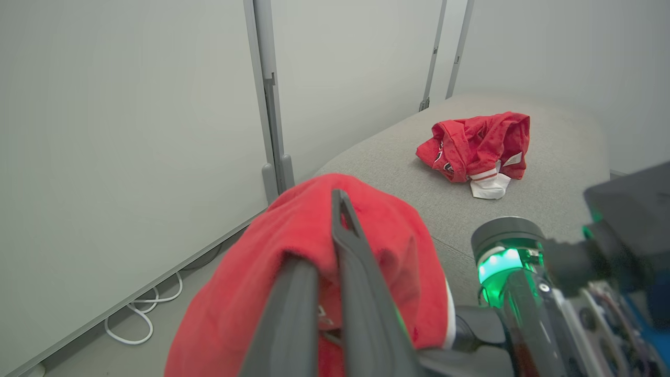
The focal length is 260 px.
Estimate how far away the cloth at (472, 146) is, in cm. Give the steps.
Physical size: about 14.2 cm
Opposite edges: (472, 118), (472, 193)
Size in pixels = 193 - 118 = 75 px
Depth = focal length * physical size / size in pixels = 260 * 14.2 / 75 = 49.2 cm
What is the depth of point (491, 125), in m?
0.439
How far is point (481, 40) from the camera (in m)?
1.208
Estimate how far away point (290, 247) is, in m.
0.075
